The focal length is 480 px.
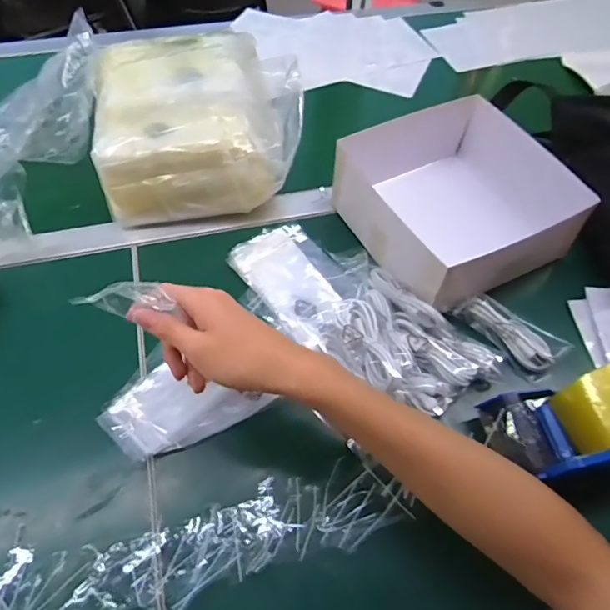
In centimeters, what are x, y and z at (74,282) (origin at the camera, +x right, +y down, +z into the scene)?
(-25.7, -2.6, 54.1)

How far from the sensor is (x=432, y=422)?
0.363 meters

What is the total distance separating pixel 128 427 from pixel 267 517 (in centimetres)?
14.9

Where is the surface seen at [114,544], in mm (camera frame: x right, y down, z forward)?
(-155, 195, 393)

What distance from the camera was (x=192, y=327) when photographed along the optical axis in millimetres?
370

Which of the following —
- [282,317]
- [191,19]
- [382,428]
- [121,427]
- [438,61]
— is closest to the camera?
[382,428]

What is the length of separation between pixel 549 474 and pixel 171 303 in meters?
0.324

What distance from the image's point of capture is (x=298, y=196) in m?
0.636

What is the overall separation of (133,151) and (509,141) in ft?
1.395

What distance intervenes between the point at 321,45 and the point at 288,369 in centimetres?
69.0

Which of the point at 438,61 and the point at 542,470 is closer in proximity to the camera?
the point at 542,470

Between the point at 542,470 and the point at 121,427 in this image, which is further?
the point at 121,427

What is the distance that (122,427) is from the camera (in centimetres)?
44.2

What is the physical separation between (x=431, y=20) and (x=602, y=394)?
0.779m

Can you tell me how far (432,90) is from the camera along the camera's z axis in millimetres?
852

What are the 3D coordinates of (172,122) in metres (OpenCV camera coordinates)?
(-0.145, -0.201, 0.533)

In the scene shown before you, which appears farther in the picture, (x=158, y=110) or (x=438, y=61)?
(x=438, y=61)

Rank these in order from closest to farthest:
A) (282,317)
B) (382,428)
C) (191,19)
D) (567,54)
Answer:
(382,428), (282,317), (567,54), (191,19)

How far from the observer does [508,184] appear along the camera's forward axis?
1.964 ft

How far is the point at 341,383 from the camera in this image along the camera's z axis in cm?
35.4

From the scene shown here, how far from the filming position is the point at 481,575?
15.62 inches

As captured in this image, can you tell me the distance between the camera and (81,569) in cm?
38.1

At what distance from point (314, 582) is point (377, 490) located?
8.9 centimetres
